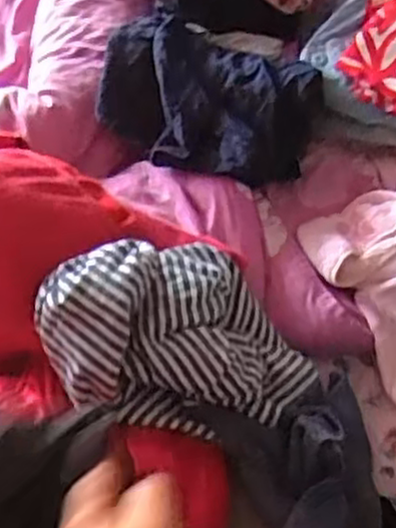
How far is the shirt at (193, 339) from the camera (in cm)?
65.0
